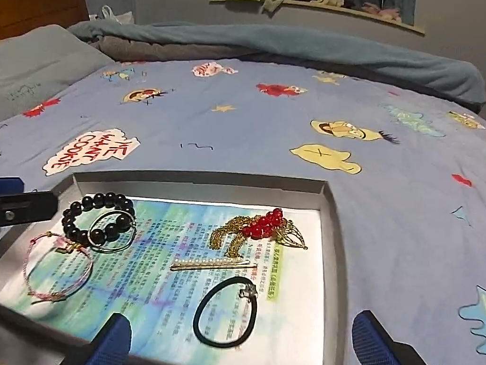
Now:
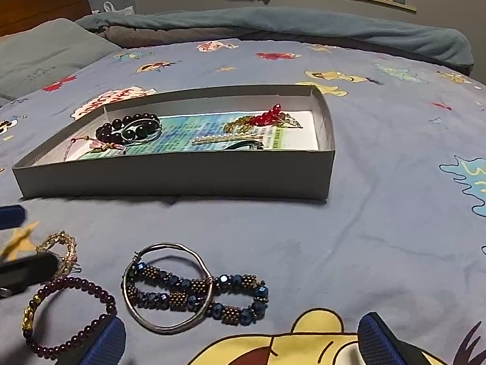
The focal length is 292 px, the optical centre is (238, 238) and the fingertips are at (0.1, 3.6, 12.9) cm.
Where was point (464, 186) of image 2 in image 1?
[480, 341]
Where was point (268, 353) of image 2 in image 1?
out of view
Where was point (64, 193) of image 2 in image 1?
[19, 325]
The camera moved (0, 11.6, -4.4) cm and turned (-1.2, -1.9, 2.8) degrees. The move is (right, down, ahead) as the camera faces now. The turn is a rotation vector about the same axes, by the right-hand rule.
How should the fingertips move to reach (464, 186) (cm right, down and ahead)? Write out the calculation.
Match in image 1: (480, 341)
Lens distortion: too large to triangulate
Estimated depth ≈ 20.1 cm
Right of the camera ≈ 20.5 cm
Down from the camera ≈ -4.6 cm
Offset = (right, down, depth) - fingertips = (20.5, -4.6, 20.1) - (0.1, 3.6, 12.9) = (20.4, -8.2, 7.2) cm
Would the fingertips close on that exact spot? no
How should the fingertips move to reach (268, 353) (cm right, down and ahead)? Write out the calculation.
Match in image 1: out of view, so can't triangulate
Estimated depth ≈ 12.6 cm
Right of the camera ≈ 1.4 cm
Down from the camera ≈ 5.3 cm
Offset = (right, down, depth) - fingertips = (1.4, 5.3, 12.6) - (0.1, 3.6, 12.9) = (1.3, 1.7, -0.3) cm
Would the fingertips close on that exact spot? maybe
